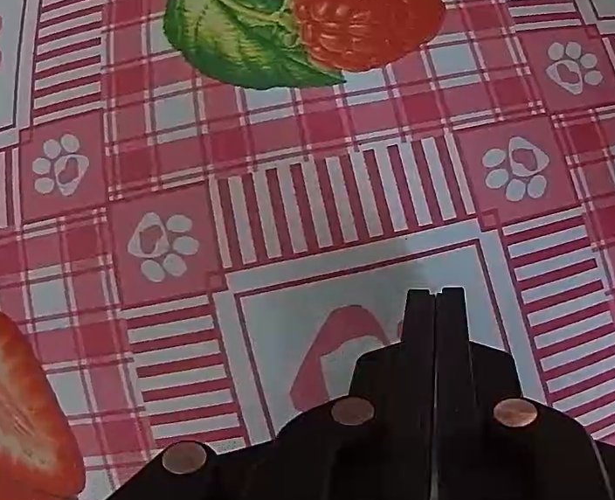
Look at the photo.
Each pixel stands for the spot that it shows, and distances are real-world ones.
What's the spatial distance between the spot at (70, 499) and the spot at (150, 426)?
About 3.6 centimetres, straight-line.
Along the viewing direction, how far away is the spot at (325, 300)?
I'd estimate 13.4 centimetres.
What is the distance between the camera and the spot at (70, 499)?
Around 12.9 centimetres.
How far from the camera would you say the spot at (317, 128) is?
Looks like 14.1 centimetres.
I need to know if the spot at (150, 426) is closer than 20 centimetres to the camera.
yes
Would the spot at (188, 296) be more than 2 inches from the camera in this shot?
yes
